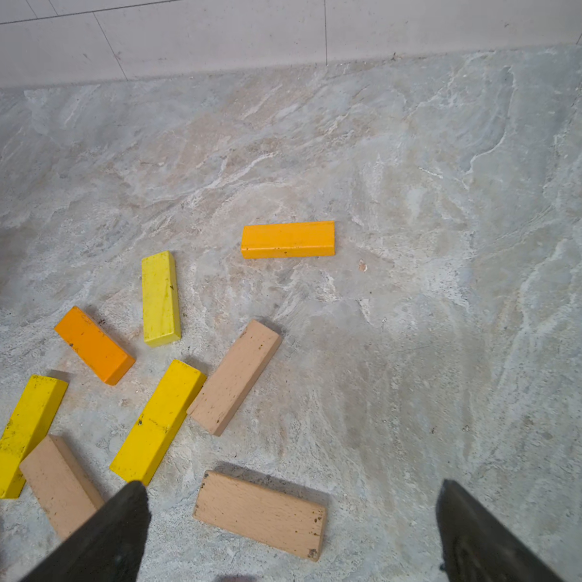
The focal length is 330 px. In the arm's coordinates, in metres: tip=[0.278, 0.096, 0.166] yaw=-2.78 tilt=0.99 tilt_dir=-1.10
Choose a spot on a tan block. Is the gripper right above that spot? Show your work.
Tan block: at (262, 514)
Where the gripper would land: (324, 502)
Offset right in the image: about -0.041 m
Offset up in the image: about -0.007 m
Image right, in the arm's axes = (cos(yaw), sin(yaw)) = (cos(-2.78), sin(-2.78)) = (-0.935, -0.354)
Image up, in the arm's axes = (-sin(yaw), cos(yaw)) = (0.354, -0.935)
Move = offset right * image right + offset up * image up = -0.041 * (-0.935, -0.354) + (-0.007) * (0.354, -0.935) = (0.036, 0.021) m
Target = tip + move = (0.278, 0.096) + (0.036, 0.021) = (0.314, 0.117) m
Distance to move = sqrt(0.036^2 + 0.021^2) = 0.042 m
Lined up (within 0.02 m)? 0.042 >= 0.02, so no
